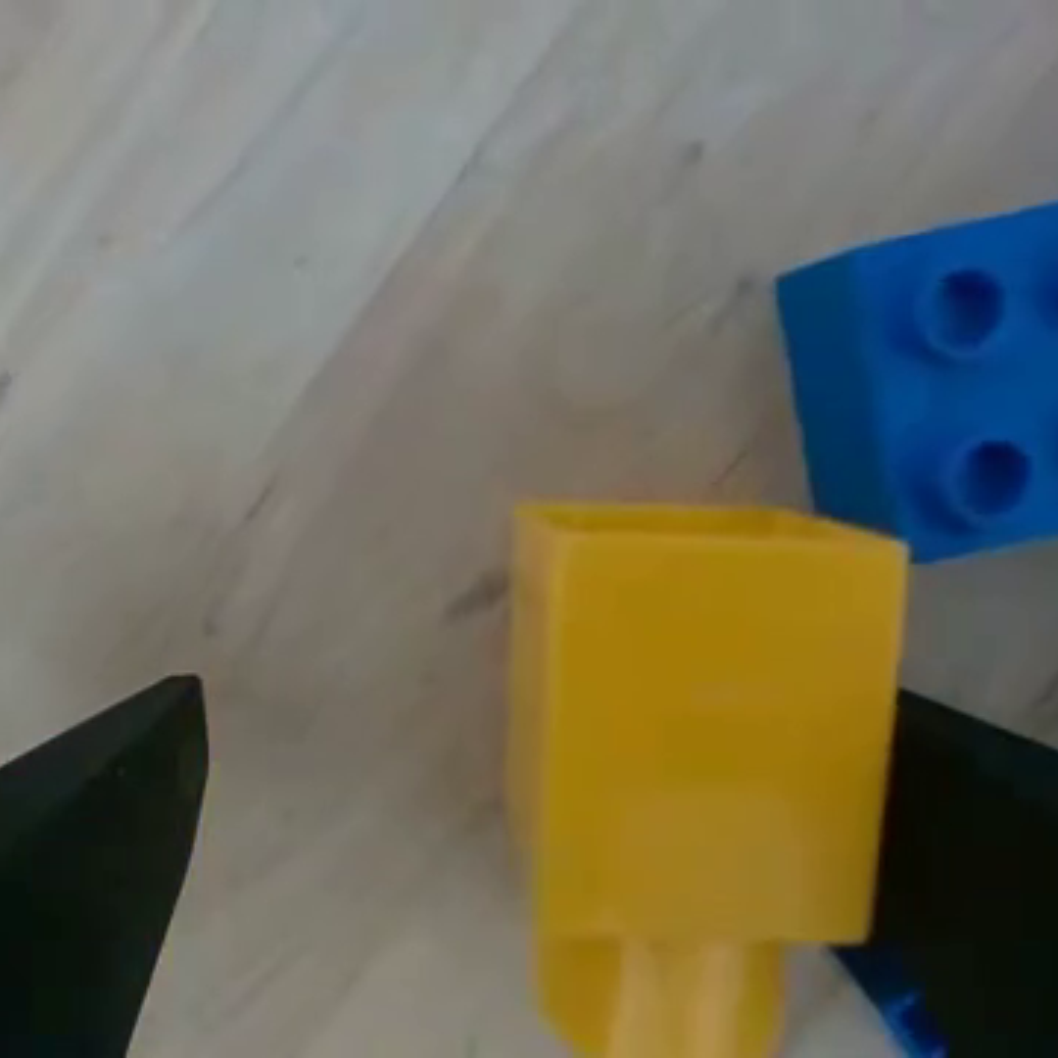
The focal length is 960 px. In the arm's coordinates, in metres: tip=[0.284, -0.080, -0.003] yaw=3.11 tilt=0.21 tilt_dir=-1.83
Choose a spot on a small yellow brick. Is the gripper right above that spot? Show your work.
Small yellow brick: pixel (703, 747)
Where the gripper would land: (504, 704)
Offset right in the picture ≈ 0.014 m
Offset up in the picture ≈ 0.004 m
Picture right, in the arm's axes = (cos(yaw), sin(yaw)) = (cos(3.11), sin(3.11)) = (-1.000, 0.032)
Picture up, in the arm's axes = (-sin(yaw), cos(yaw)) = (-0.032, -1.000)
Move = offset right × picture right + offset up × picture up = 0.014 × (-1.000, 0.032) + 0.004 × (-0.032, -1.000) = (-0.014, -0.004) m
Target = tip + move = (0.284, -0.080) + (-0.014, -0.004) = (0.270, -0.084) m
Length of the move = √((-0.014)² + (-0.004)²) = 0.015 m
Lined up (within 0.02 m)? 0.015 < 0.02, so yes
